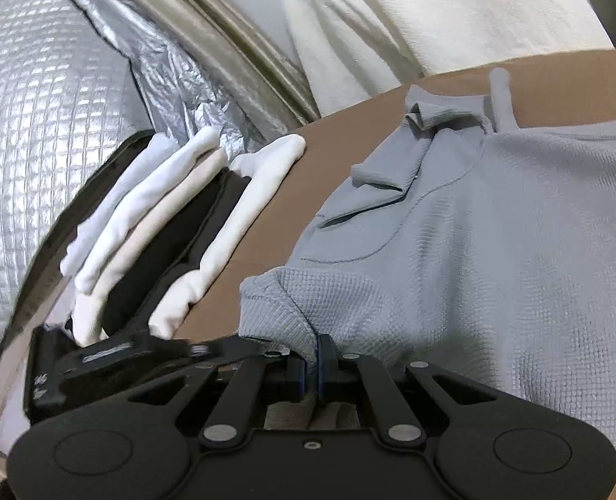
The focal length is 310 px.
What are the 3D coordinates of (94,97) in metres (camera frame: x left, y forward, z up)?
(0.726, 0.802, 0.541)

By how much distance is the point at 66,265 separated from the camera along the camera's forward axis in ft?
1.130

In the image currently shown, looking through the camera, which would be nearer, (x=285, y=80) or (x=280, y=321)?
(x=280, y=321)

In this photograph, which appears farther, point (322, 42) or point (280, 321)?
point (322, 42)

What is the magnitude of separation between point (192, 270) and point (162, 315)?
0.250ft

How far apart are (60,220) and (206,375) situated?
1.052 meters

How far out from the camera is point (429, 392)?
70 millimetres

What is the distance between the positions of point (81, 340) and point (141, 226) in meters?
0.182

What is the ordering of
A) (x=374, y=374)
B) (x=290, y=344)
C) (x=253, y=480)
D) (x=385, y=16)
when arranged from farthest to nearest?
(x=385, y=16), (x=290, y=344), (x=374, y=374), (x=253, y=480)

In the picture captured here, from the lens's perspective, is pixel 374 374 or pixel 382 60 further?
pixel 382 60

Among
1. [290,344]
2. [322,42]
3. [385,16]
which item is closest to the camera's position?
[290,344]

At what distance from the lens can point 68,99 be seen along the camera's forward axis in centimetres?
74.2

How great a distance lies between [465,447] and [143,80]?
1.390 metres

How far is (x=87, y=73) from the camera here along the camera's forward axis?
790 mm

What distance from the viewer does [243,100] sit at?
3.806ft

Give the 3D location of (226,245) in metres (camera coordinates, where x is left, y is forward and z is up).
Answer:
(0.118, 0.447, 0.007)

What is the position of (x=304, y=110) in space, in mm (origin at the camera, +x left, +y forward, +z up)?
(16, 1232, 585)

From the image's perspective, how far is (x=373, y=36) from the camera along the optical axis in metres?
0.602

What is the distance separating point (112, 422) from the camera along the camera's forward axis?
5.1 centimetres

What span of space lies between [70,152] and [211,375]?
1062 millimetres

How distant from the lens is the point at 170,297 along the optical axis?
396 mm

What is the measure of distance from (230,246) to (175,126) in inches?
36.10

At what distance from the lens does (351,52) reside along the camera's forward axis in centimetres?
68.9
